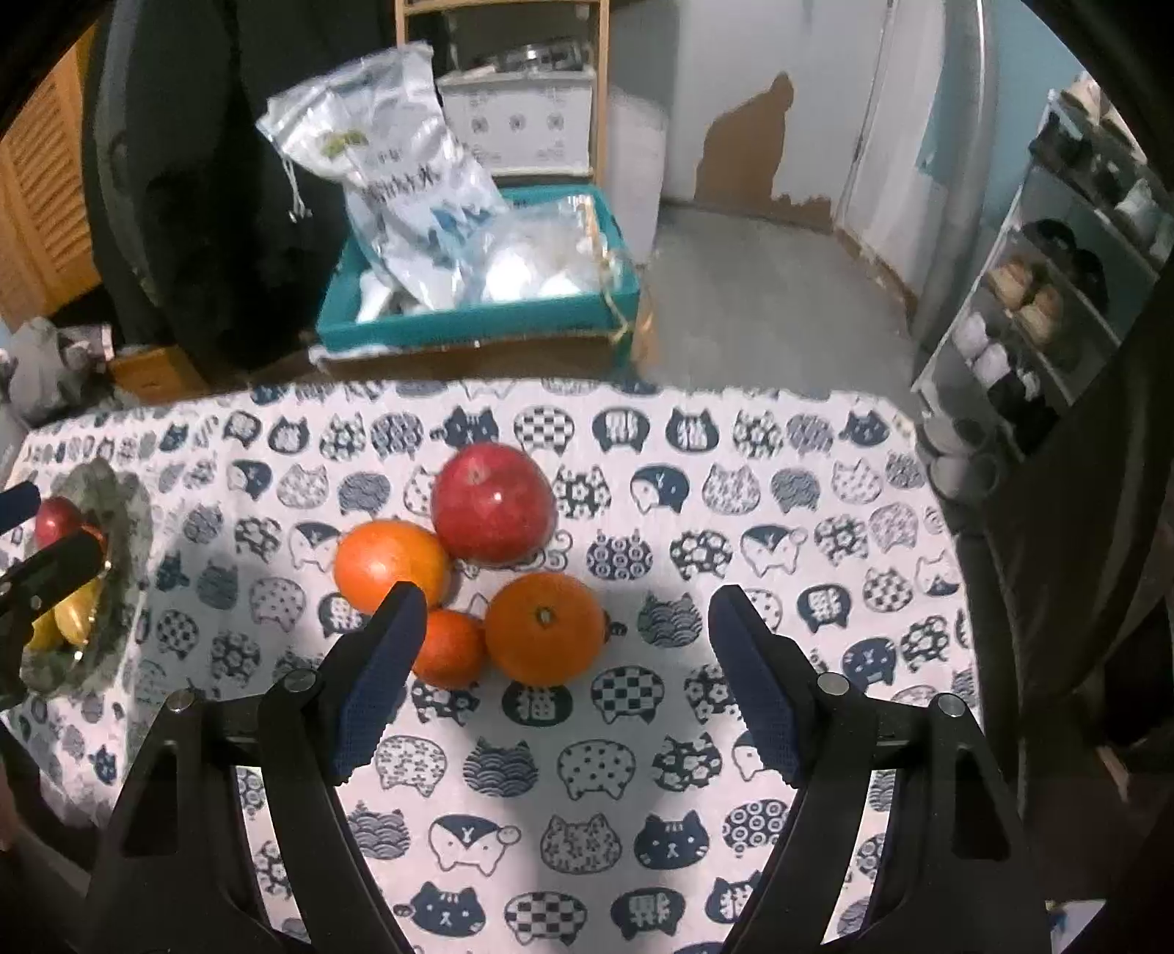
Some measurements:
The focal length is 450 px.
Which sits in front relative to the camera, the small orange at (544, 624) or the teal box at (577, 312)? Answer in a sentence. Out of the small orange at (544, 624) and the teal box at (577, 312), closest to the camera is the small orange.
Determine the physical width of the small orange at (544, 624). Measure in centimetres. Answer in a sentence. The small orange at (544, 624) measures 5.9 cm across.
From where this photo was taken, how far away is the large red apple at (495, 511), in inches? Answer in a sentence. The large red apple at (495, 511) is at a depth of 9.1 in.
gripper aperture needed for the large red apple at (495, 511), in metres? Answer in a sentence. A gripper closing on the large red apple at (495, 511) needs an opening of about 0.068 m.
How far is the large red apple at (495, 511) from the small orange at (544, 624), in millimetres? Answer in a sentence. In the real scene, the large red apple at (495, 511) and the small orange at (544, 624) are separated by 62 mm, point to point.
